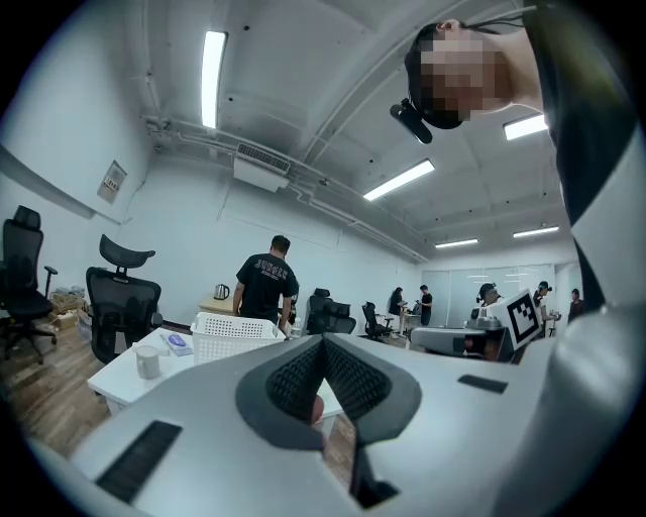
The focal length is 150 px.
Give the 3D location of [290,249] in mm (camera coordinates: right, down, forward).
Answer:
(-667, -192, 3126)

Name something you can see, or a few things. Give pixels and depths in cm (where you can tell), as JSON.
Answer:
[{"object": "white basket", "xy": [235, 336]}, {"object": "cup", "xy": [147, 360]}, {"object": "black shirt", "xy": [264, 284], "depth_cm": 127.9}]

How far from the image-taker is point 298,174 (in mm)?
2717

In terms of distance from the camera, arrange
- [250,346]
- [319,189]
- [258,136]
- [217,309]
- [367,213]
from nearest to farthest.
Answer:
[250,346], [217,309], [258,136], [319,189], [367,213]

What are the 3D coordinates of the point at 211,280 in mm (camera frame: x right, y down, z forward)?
(-1963, 374, 2354)

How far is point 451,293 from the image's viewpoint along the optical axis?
13.476 ft

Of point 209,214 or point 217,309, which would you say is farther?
point 209,214

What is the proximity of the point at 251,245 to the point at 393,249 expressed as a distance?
423.9 cm

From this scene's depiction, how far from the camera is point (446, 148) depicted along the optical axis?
6.102 feet

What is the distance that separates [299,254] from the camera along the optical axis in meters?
3.215

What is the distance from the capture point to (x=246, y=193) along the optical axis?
276.9 cm

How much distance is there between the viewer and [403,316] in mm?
4351

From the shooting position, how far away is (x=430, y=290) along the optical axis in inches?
187.81

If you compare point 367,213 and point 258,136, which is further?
point 367,213

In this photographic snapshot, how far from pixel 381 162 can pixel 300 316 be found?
3552mm

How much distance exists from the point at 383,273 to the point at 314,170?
3476 millimetres

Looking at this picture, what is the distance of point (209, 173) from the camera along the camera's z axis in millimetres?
2383

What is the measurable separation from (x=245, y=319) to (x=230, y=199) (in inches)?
109.58
